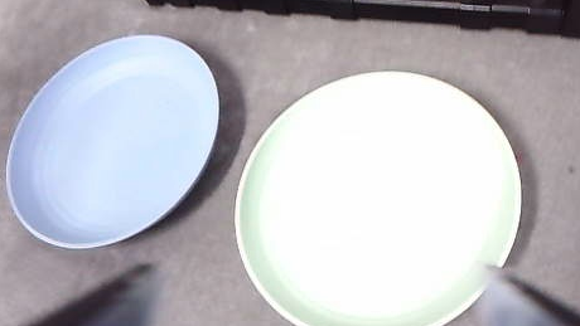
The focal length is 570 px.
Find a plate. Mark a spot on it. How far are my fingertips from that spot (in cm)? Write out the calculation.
Where the fingertips would meet: pixel (329, 277), depth ≈ 13.4 cm
Plate: pixel (380, 194), depth ≈ 41.8 cm
Forward = object depth − fingertip depth = 41.8 − 13.4 = 28.4 cm
Right of the fingertips ≈ 3.7 cm
Down from the fingertips ≈ -0.6 cm
Distance = √(forward² + right² + down²) = √(28.4² + 3.7² + (-0.6)²) = 28.6 cm
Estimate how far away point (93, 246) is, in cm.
44.3
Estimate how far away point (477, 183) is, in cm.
40.3
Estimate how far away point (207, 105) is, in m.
0.482
